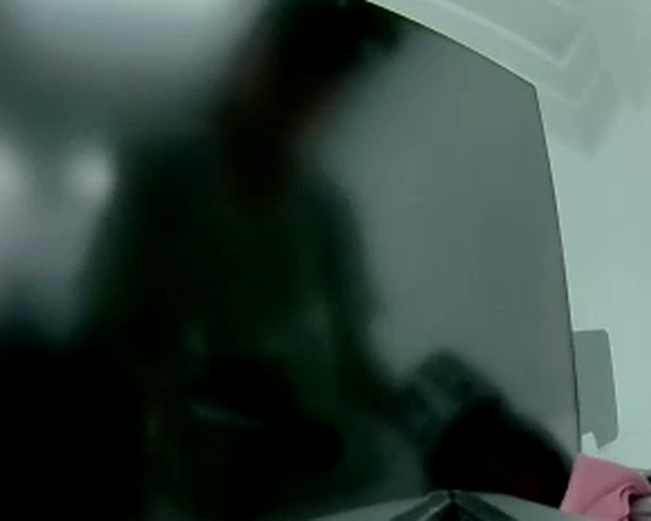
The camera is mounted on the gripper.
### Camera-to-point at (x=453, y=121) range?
206 millimetres.

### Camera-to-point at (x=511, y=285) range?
187 millimetres.

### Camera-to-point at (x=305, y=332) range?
149 millimetres.

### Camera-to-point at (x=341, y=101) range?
184 millimetres.

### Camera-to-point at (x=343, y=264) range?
162 millimetres.

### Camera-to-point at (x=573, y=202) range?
735 millimetres.

